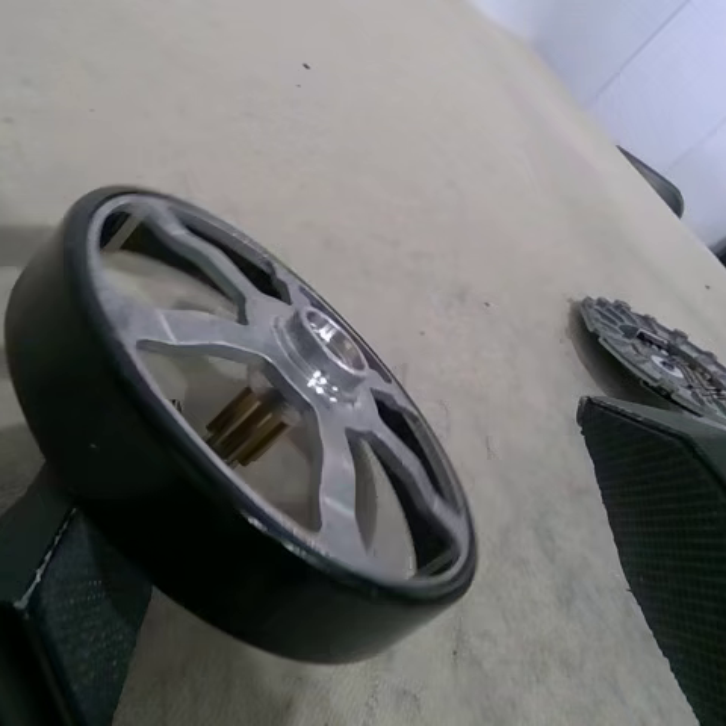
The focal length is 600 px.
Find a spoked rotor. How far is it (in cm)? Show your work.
Location: (333, 462)
Edges: (47, 249), (420, 622)
Size in the image = √((420 - 47)² + (622 - 249)²) = 528 px
Real size ≈ 6.7 cm
Depth = focal length × real size / size in the image = 600 × 6.7 / 528 = 7.6 cm
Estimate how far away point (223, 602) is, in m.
0.066
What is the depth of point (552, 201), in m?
0.366
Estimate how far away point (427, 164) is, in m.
0.279
